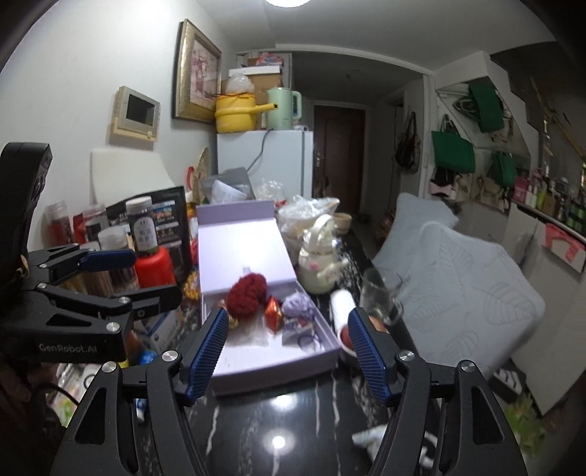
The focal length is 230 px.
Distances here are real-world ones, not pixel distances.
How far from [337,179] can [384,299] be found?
12.054 feet

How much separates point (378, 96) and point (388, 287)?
3270mm

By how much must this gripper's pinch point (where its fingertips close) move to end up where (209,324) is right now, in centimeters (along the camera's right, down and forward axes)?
(-3.7, -0.2, -3.3)

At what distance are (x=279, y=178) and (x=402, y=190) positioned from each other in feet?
5.871

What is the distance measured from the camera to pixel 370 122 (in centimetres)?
325.2

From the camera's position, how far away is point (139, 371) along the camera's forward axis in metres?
0.065

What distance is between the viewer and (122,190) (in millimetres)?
497

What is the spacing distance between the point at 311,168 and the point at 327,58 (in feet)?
4.466

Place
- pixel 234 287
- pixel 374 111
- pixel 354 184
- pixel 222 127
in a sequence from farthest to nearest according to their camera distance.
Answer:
pixel 354 184
pixel 374 111
pixel 222 127
pixel 234 287

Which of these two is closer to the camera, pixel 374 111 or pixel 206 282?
pixel 206 282

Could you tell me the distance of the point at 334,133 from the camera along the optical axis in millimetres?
3449

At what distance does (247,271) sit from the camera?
20.26 inches

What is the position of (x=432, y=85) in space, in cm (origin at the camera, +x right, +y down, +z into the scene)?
(125.9, -144.1, 126.7)

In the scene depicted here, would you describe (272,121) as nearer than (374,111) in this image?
Yes

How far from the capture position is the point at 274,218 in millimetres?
653

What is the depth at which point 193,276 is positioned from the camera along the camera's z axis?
537mm

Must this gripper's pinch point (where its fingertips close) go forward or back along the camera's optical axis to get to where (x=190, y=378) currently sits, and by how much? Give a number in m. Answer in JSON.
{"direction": "back", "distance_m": 0.062}

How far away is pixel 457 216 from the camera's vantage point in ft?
5.769

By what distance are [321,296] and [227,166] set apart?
882 mm

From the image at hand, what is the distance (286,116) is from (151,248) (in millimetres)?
963

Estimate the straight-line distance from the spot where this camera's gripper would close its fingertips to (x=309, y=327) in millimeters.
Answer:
297

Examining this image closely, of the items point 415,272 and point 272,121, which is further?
point 272,121

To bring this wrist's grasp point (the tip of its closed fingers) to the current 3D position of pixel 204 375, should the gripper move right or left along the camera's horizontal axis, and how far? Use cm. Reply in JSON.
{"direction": "left", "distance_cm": 3.5}

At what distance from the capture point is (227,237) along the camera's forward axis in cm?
57.6

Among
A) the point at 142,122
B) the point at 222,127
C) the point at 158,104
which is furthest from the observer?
the point at 222,127

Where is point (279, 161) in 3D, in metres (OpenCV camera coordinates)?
(-0.046, -0.452, 1.095)

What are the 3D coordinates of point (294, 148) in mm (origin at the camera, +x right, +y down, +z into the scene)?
(32, -517, 1065)
